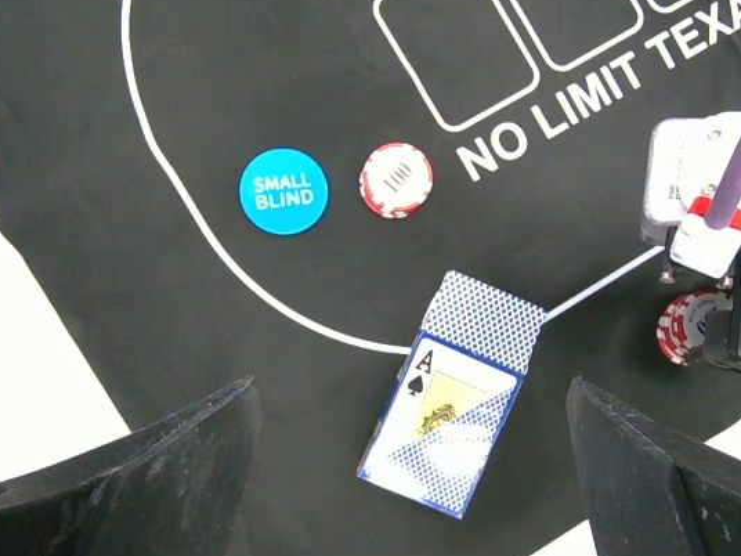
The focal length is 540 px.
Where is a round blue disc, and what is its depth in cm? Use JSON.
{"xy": [284, 184], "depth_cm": 31.5}
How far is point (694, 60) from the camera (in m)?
0.344
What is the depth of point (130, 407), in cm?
31.0
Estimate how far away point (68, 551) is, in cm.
7.5
